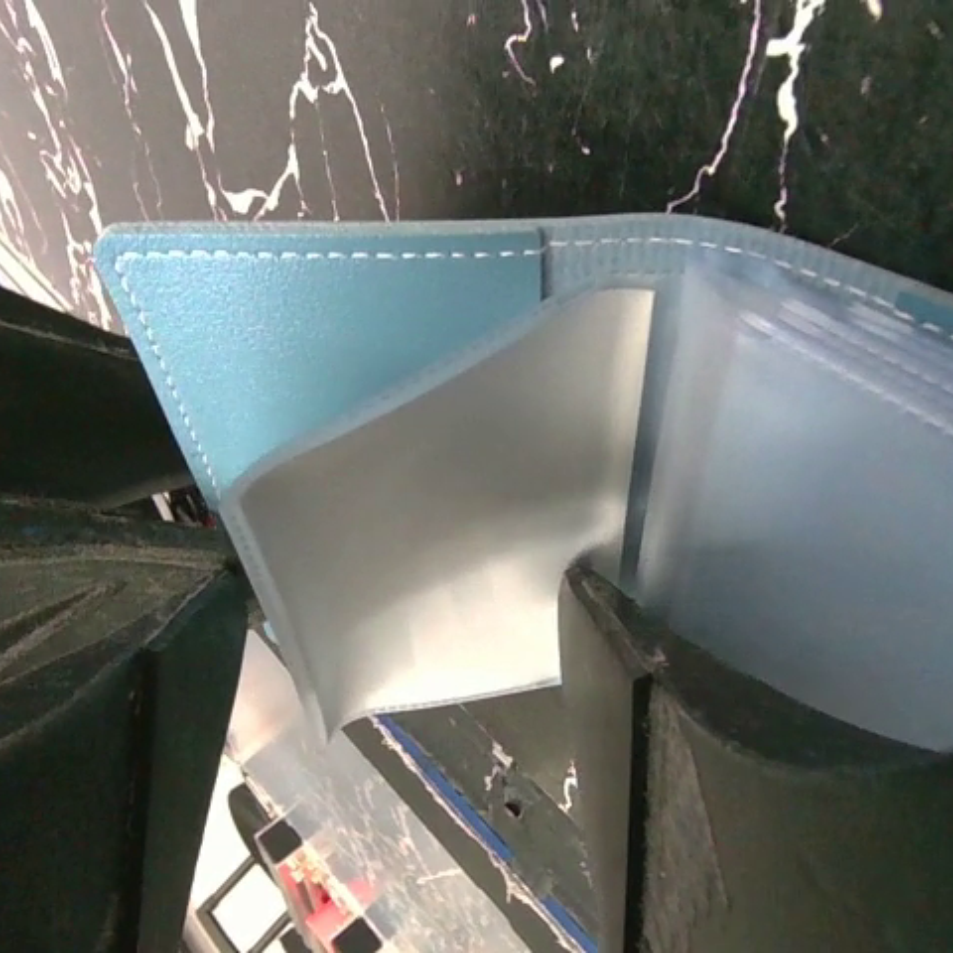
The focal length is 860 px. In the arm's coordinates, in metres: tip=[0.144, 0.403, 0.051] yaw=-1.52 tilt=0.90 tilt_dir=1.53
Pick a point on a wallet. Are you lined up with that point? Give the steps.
Wallet: at (932, 511)
Where the gripper would land, going straight down: (394, 587)
Offset right in the image ≈ 0.061 m
Offset up in the image ≈ 0.053 m
Image right, in the arm's axes = (cos(yaw), sin(yaw)) = (cos(-1.52), sin(-1.52)) = (0.051, -0.999)
Image up, in the arm's axes = (-sin(yaw), cos(yaw)) = (0.999, 0.051)
Move = offset right · image right + offset up · image up = 0.061 · (0.051, -0.999) + 0.053 · (0.999, 0.051) = (0.056, -0.058) m
New position = tip + move = (0.144, 0.403) + (0.056, -0.058) = (0.200, 0.345) m
Length of the move = √(0.056² + (-0.058)²) = 0.081 m
Lined up (within 0.02 m)? 0.081 ≥ 0.02, so no
